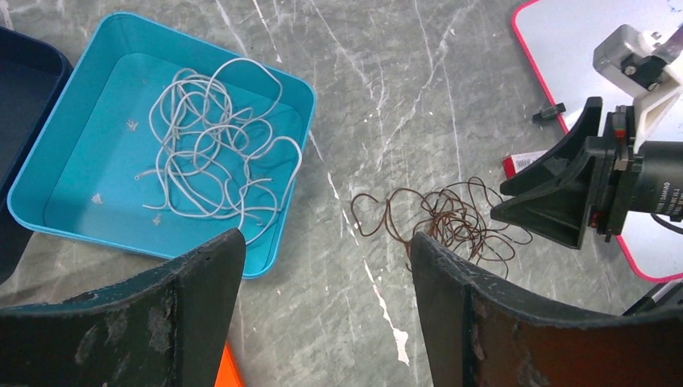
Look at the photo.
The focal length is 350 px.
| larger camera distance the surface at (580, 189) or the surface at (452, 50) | surface at (452, 50) |
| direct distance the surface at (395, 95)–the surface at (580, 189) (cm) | 22.9 |
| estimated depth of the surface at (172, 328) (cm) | 8.6 |
